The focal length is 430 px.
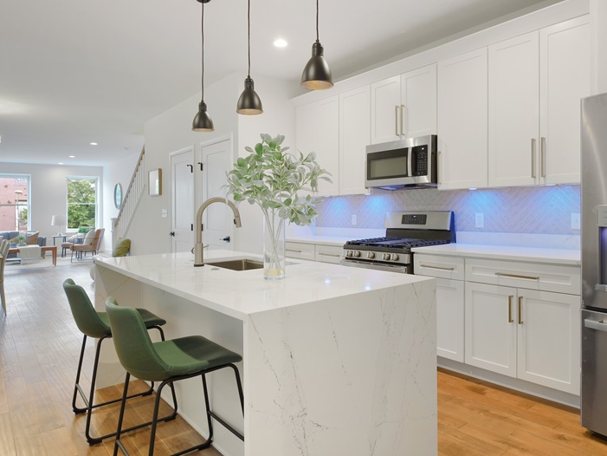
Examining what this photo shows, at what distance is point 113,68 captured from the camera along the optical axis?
4676mm

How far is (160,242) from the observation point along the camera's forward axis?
6646 millimetres

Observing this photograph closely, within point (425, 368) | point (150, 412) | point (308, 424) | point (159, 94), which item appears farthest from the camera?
point (159, 94)

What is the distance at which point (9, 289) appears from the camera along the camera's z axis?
293 inches

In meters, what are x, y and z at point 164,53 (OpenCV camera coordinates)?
(-1.30, -1.65, 4.20)

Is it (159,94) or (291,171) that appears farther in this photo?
(159,94)

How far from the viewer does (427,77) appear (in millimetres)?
3476

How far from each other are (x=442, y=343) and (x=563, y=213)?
1.26m

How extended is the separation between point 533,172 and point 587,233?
801mm

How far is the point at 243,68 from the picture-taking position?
14.9ft

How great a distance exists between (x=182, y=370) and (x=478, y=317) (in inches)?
79.1

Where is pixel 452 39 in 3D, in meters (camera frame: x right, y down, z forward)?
(1.29, -1.62, 3.61)

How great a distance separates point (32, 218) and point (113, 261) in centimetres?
1183

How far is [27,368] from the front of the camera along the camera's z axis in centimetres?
356

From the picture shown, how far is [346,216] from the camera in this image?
4745 millimetres

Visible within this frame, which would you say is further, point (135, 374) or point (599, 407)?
point (599, 407)

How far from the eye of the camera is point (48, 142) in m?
9.39

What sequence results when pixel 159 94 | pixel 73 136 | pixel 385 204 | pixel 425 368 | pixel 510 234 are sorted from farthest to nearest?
pixel 73 136
pixel 159 94
pixel 385 204
pixel 510 234
pixel 425 368

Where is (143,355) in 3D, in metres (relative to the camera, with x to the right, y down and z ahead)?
(-0.58, 0.46, 1.63)

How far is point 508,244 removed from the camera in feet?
10.5

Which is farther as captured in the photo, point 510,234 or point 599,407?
point 510,234

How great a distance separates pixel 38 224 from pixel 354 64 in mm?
11708

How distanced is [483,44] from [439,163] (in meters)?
0.92
